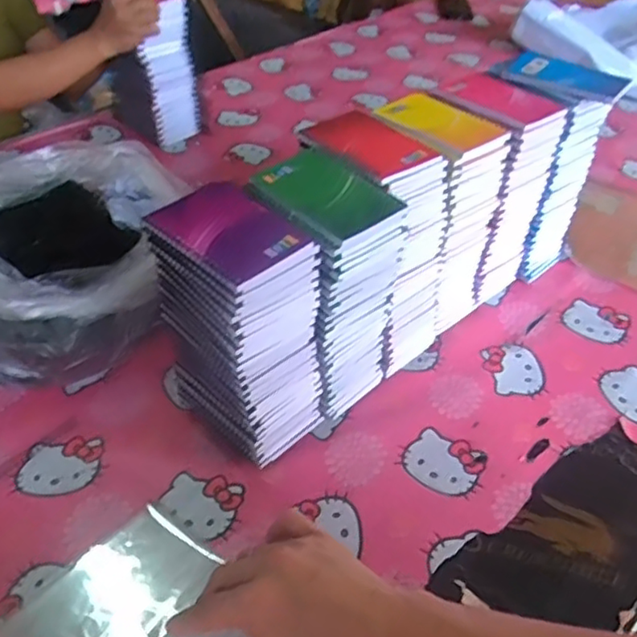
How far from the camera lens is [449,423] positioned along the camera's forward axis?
0.726 m

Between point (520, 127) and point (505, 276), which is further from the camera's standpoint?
point (505, 276)

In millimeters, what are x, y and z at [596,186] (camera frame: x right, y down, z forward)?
(479, -227, 1101)

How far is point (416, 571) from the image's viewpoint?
59.6 cm

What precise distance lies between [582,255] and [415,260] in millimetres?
588

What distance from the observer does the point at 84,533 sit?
62.6 cm

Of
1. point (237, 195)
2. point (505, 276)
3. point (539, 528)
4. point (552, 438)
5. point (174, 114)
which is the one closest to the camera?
point (237, 195)

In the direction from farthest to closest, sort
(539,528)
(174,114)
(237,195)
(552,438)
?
(174,114)
(552,438)
(539,528)
(237,195)

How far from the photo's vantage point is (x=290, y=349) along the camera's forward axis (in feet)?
1.934

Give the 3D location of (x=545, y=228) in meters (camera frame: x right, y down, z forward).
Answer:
(0.309, -0.123, 0.869)

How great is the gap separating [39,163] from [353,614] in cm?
57.7

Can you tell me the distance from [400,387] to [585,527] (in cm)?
24.8

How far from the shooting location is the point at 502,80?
78.3 centimetres

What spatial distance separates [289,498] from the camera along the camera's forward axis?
2.145 ft

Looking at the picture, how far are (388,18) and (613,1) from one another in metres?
0.631

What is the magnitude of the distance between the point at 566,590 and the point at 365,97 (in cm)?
106.4

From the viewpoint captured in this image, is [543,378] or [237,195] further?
[543,378]

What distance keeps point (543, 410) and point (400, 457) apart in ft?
0.615

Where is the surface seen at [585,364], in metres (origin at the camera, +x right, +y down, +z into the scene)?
(0.334, 0.058, 0.800)

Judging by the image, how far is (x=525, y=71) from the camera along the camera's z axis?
0.773 meters

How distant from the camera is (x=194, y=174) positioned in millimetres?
1196

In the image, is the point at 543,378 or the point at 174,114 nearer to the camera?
the point at 543,378

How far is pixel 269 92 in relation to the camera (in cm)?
138.8
